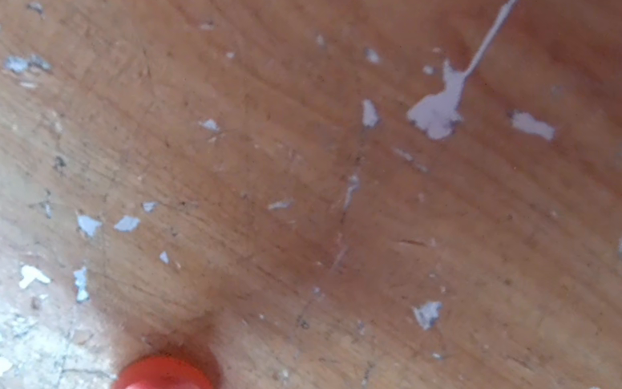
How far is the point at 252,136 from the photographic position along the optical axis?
4.43 inches

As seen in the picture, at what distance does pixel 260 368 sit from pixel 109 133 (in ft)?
0.20

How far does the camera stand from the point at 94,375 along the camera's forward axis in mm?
116

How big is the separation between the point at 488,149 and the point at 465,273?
0.03 meters

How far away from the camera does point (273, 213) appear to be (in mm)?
118

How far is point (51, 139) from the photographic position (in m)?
0.10

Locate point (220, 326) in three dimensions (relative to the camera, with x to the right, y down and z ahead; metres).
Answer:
(-0.021, 0.028, 0.122)

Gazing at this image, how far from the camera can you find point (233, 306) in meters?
0.12

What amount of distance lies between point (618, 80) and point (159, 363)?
0.11 metres

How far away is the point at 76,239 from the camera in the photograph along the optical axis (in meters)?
0.11

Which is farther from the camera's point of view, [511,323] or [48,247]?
[511,323]

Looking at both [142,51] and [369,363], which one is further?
[369,363]

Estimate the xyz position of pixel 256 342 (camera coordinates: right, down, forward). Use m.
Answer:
(-0.013, 0.032, 0.125)

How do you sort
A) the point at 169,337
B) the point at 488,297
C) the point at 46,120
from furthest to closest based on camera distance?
the point at 488,297 → the point at 169,337 → the point at 46,120

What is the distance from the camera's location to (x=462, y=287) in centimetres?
13.7

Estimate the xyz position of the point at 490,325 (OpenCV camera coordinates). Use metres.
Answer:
(0.039, 0.029, 0.142)

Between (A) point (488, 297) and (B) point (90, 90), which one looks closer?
(B) point (90, 90)

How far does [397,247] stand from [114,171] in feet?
0.21

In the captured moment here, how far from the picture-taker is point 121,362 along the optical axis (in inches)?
4.60

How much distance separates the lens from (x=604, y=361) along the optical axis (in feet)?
0.50

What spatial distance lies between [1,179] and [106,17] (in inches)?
1.47

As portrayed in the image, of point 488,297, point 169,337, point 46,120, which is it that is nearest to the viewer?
point 46,120

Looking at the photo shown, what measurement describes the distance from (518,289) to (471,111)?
4.2 centimetres
